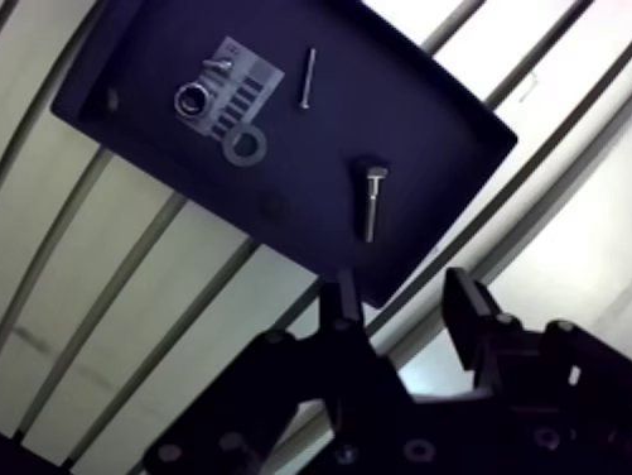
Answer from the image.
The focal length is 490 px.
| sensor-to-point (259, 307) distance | 30.1 cm |
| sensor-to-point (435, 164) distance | 26.8 cm |
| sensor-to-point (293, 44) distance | 23.3 cm |
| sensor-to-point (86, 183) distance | 26.0 cm |
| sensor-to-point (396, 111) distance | 25.4 cm |
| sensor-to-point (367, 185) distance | 26.0 cm |
